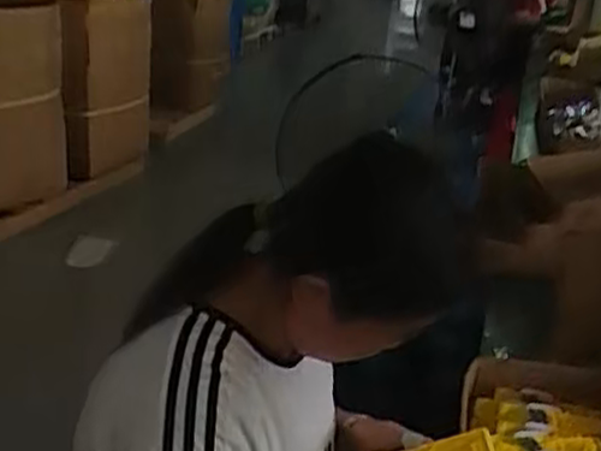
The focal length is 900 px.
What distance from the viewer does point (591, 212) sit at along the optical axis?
6.097 ft

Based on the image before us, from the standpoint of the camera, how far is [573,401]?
130.2 centimetres

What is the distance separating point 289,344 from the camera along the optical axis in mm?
948

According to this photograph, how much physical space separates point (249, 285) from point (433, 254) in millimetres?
192

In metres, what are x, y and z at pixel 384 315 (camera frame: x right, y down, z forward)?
(0.087, 0.094, 0.928)

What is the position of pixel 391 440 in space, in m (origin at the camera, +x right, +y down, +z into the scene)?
(0.114, 0.272, 1.115)

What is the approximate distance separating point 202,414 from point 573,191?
1805 millimetres

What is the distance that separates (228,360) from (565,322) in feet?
2.106

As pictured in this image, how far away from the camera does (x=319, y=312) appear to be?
3.007 ft

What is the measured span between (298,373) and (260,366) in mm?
113

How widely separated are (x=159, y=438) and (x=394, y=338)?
0.262 m

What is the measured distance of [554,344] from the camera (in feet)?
4.439

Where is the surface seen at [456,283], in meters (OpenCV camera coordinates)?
(0.158, 0.059, 0.903)

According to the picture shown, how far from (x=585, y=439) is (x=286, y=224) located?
0.518 meters

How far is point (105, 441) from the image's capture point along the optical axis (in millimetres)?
936

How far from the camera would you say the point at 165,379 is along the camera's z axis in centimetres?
92.0

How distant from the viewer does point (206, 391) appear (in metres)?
0.904

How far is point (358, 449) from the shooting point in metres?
1.145
